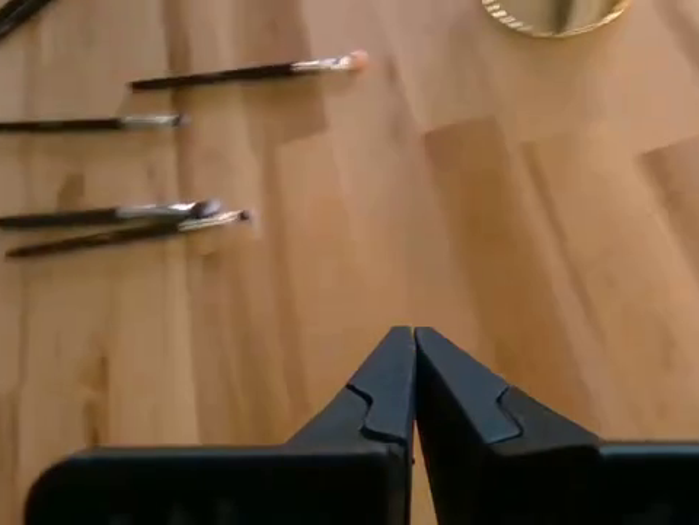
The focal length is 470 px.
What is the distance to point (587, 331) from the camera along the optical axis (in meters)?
0.190

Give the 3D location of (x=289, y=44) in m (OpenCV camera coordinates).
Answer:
(-0.035, -0.126, 0.276)

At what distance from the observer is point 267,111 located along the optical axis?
10.38 inches

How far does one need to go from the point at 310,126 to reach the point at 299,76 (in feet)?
0.115

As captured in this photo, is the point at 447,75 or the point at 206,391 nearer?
the point at 206,391

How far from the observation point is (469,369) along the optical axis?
81 millimetres

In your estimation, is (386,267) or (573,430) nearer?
(573,430)

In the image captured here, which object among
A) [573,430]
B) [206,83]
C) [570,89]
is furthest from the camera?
[206,83]

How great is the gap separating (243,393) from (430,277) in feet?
0.322

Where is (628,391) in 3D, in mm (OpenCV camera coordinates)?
(110, 51, 179)

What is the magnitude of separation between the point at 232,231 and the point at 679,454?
0.746ft

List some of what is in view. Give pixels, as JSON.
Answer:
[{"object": "cup", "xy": [557, 12]}]

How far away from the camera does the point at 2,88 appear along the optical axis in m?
0.316

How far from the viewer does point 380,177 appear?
235mm

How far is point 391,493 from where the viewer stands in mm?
36

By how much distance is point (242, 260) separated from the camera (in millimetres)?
236

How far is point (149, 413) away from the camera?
0.221 meters

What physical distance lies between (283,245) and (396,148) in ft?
0.246
